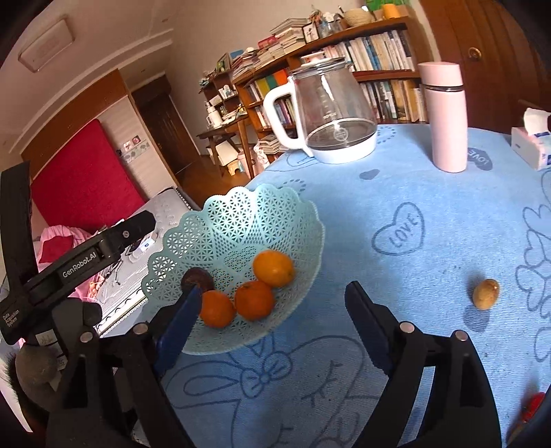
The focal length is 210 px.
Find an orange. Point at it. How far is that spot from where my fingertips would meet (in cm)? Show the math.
Where the fingertips would meet: at (275, 285), depth ≈ 12.9 cm
Orange: at (272, 266), depth ≈ 19.8 cm
Ahead = object depth - fingertip depth = 19.8 - 12.9 = 6.9 cm
Right of the fingertips ≈ -0.3 cm
Down from the fingertips ≈ 0.1 cm
Distance = sqrt(ahead^2 + right^2 + down^2) = sqrt(6.9^2 + (-0.3)^2 + 0.1^2) = 6.9 cm
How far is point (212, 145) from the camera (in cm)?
287.8
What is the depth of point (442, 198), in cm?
20.2
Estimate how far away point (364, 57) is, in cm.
73.3
